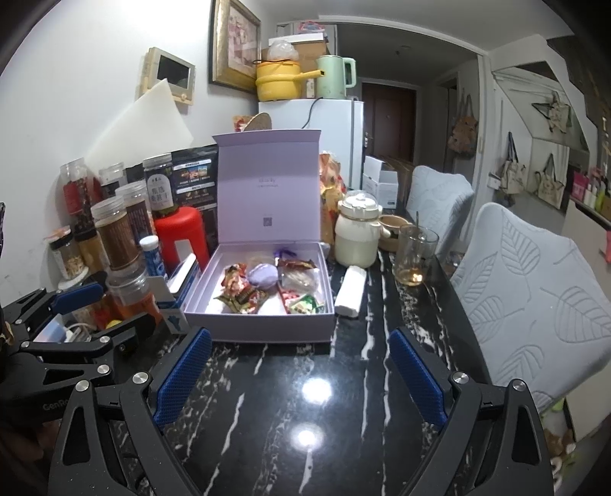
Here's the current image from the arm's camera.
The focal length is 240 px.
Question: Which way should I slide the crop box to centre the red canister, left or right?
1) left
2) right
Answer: 1) left

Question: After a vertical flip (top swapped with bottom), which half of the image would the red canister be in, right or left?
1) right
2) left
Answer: 2) left

